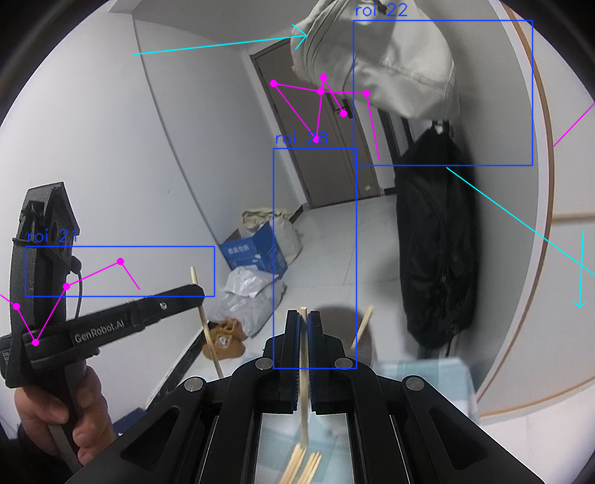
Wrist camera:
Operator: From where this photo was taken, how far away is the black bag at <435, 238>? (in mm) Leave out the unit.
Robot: 307
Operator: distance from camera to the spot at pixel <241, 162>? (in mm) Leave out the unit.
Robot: 1715
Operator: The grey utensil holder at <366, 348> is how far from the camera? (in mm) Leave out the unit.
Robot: 242
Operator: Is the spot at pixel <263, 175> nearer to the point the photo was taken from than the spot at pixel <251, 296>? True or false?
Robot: false
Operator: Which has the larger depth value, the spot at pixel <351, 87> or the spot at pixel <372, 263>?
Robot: spot at pixel <372, 263>
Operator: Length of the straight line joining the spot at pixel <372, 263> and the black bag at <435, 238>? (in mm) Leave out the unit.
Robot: 1054
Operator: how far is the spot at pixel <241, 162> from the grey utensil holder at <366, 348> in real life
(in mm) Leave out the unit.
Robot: 1820
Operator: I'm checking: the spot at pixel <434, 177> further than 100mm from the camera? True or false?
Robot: true
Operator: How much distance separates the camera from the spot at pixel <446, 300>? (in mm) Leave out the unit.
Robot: 359
